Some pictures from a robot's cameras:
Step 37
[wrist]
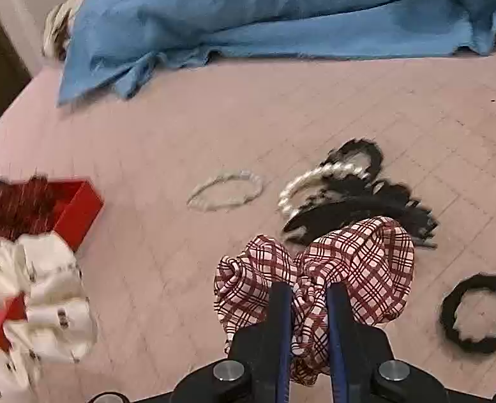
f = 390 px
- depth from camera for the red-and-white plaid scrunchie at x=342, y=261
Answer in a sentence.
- The distance from the camera to the red-and-white plaid scrunchie at x=342, y=261 comes out to 0.135 m.
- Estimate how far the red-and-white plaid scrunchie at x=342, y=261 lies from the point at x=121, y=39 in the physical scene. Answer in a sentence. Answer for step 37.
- Between the point at x=121, y=39 and the red-and-white plaid scrunchie at x=342, y=261, the distance is 0.624 m.
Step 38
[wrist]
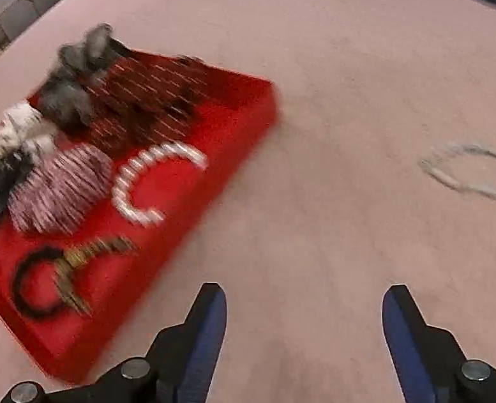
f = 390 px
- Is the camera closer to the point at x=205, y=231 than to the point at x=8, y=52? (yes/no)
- Yes
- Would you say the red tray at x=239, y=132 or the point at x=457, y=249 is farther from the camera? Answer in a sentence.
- Of the red tray at x=239, y=132 and the point at x=457, y=249, the one farther from the camera is the red tray at x=239, y=132.
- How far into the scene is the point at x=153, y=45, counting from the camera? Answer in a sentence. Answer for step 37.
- The camera depth at the point at x=153, y=45 is 0.609 m.
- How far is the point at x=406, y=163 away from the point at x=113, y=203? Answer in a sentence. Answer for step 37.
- The real-world distance between the point at x=406, y=163 and the point at x=113, y=203 is approximately 0.300 m.
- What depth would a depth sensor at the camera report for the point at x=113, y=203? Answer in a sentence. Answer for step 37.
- As far as I can tell, the point at x=113, y=203 is 0.411 m from the camera.
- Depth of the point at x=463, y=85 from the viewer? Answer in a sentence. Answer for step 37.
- The distance between the lens and the point at x=463, y=85 is 0.361 m.
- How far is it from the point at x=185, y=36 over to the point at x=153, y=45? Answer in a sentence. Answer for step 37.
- The distance from the point at x=185, y=36 to the point at x=153, y=45 is 0.058 m.
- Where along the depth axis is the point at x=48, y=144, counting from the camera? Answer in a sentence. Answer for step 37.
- The camera is separated from the point at x=48, y=144 by 0.583 m.
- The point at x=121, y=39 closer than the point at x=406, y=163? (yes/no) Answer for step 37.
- No
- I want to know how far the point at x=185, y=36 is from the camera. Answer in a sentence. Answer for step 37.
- From where the picture was taken, the point at x=185, y=36 is about 0.598 m away.
